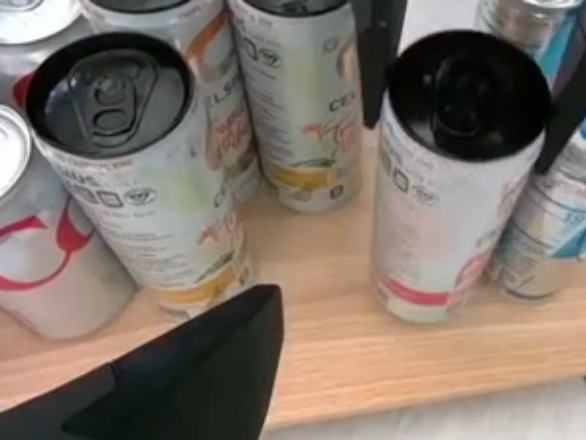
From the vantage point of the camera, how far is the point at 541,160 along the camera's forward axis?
21.3cm

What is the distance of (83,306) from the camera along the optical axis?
1.078ft

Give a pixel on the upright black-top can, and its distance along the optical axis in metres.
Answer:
[458, 176], 0.200 metres

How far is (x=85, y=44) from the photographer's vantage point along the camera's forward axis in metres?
0.241

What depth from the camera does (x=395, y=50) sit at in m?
0.208

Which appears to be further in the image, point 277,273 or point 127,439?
point 277,273

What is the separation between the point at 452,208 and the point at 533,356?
0.503ft

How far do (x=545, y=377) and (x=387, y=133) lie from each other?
187 mm

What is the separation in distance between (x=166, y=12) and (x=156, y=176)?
0.220ft

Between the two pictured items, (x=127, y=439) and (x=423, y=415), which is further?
(x=423, y=415)

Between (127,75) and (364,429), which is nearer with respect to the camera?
(127,75)

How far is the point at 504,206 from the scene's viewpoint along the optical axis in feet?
0.726

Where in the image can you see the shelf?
(377,362)

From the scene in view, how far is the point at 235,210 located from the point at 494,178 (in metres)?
0.134

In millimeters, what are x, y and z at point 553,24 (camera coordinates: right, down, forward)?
(121, -92, 280)

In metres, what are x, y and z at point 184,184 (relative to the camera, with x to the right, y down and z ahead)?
(-0.038, -0.013, 0.245)

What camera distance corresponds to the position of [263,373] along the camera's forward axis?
100mm

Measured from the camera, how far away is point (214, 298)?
0.330 meters

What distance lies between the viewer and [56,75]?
236 millimetres
